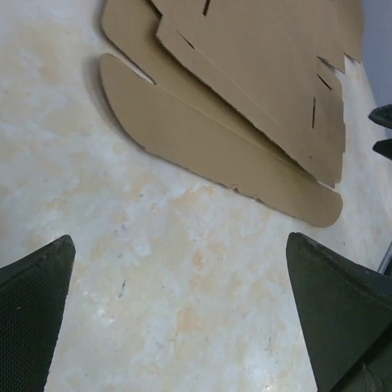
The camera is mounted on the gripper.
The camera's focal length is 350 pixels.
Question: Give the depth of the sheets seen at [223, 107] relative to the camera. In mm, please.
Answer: about 338 mm

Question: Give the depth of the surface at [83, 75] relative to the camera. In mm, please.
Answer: about 240 mm

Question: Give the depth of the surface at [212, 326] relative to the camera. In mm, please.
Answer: about 288 mm

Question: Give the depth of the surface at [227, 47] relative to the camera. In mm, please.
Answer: about 352 mm

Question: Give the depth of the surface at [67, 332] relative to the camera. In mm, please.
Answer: about 207 mm

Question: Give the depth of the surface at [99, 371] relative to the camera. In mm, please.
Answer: about 217 mm

